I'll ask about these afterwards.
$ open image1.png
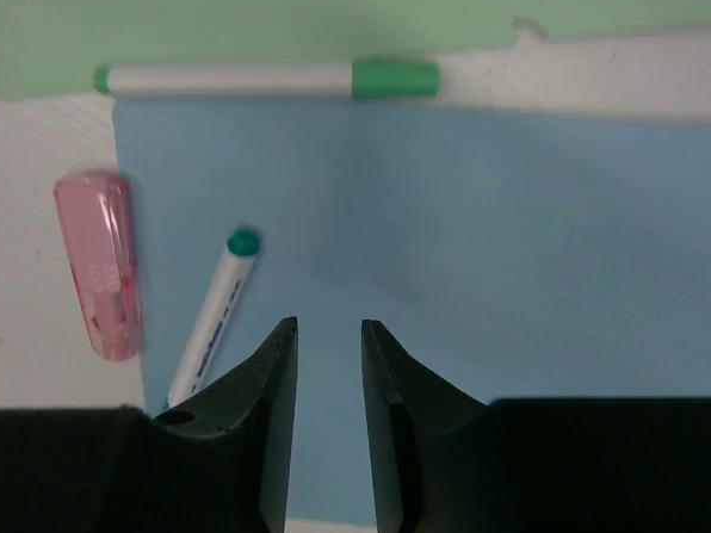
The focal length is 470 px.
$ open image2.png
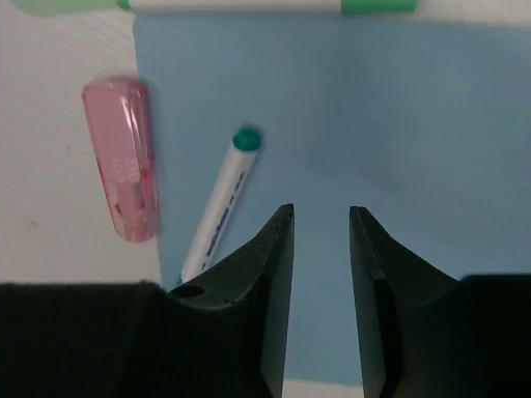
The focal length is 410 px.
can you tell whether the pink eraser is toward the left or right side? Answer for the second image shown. Left
